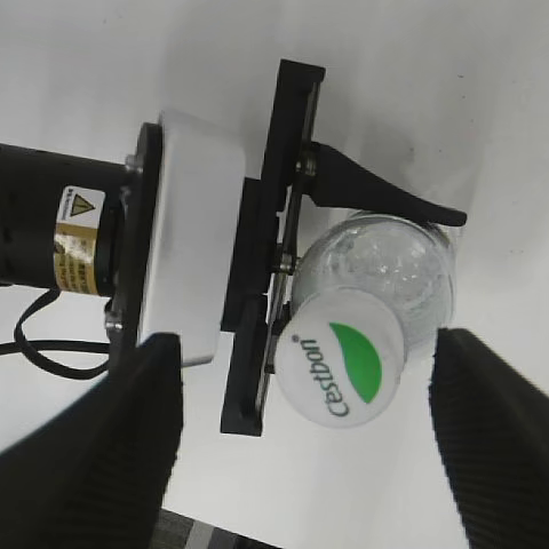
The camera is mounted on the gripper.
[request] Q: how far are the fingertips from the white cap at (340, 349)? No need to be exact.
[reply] 1cm
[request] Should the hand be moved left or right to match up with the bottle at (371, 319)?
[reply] Right
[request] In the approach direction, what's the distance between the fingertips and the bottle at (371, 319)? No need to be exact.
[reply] 1cm
